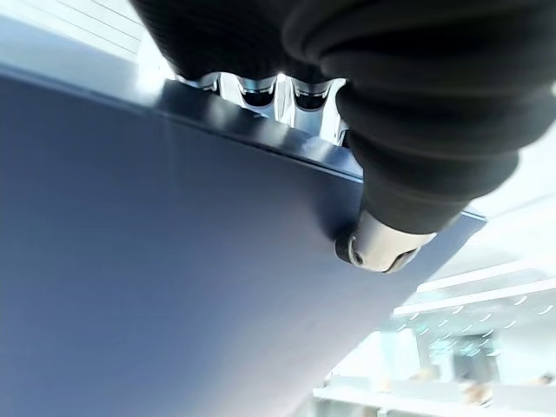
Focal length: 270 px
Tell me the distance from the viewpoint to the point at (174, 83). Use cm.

7.9 centimeters.

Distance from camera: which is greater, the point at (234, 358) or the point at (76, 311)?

The point at (234, 358).

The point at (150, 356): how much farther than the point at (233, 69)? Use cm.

4.0 centimeters.

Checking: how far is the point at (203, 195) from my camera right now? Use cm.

7.7 centimeters.

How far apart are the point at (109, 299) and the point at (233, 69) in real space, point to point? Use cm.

8.1 centimeters.

